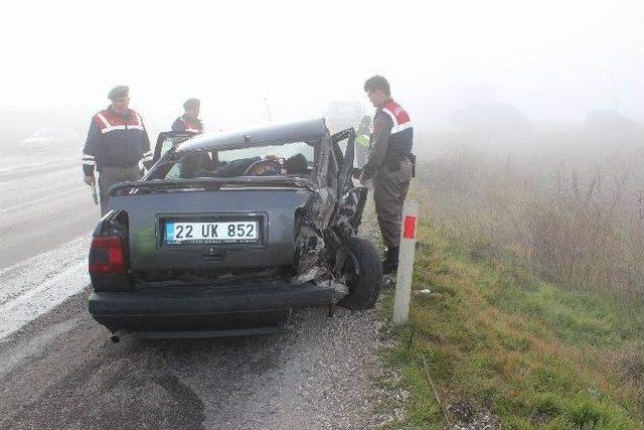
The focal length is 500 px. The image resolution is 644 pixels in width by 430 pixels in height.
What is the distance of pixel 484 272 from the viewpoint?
545cm

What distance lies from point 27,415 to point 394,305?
2376 millimetres

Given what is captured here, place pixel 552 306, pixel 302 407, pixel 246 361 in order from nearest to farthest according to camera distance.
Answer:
1. pixel 302 407
2. pixel 246 361
3. pixel 552 306

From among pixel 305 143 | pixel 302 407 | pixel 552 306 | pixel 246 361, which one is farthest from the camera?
pixel 552 306

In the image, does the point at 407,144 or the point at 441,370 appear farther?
the point at 407,144

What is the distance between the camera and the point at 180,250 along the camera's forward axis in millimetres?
2816

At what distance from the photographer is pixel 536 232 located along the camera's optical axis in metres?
6.30

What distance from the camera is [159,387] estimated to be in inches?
115

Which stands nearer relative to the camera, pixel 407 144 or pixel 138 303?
pixel 138 303

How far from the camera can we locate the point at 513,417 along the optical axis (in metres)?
2.64

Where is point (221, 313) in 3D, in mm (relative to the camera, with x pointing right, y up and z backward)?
(-555, -547, -2752)

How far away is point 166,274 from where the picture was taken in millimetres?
2947

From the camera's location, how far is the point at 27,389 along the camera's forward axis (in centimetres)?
293

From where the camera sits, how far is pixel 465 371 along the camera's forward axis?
3.06 meters

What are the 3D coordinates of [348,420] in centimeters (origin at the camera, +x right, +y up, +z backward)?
(14, -108, -261)

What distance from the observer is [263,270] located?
2949mm

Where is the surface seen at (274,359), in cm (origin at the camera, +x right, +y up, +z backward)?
(-31, -94, -324)

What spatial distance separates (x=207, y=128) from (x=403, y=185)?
3353 centimetres

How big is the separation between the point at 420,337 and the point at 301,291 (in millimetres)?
1051

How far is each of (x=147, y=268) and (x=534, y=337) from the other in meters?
2.92

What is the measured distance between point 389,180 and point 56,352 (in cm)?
312

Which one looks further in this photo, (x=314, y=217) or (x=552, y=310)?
(x=552, y=310)

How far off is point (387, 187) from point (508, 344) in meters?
1.88
